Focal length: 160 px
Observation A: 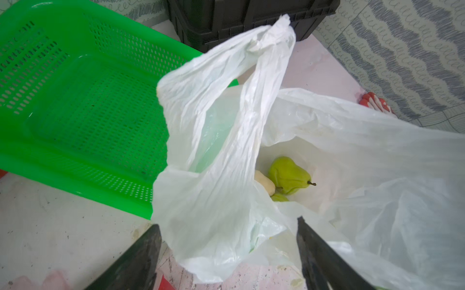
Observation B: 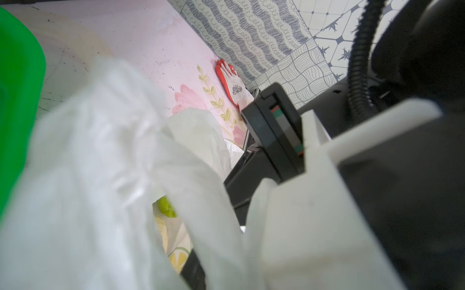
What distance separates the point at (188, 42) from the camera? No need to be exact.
0.51 meters
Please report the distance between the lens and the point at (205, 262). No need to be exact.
0.06 meters
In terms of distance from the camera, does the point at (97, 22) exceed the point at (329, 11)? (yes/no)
no
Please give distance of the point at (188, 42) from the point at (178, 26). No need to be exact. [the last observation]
0.05 meters
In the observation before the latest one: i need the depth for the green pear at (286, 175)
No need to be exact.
0.34 meters
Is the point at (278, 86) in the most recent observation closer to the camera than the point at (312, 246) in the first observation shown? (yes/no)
no
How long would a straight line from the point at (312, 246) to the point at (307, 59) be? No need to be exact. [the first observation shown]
0.54 meters
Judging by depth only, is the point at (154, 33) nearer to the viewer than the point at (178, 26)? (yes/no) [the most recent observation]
yes
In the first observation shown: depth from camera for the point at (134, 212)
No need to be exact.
0.21 meters
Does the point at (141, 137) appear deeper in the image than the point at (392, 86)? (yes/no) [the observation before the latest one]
no
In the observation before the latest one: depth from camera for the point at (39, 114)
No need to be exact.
0.29 meters
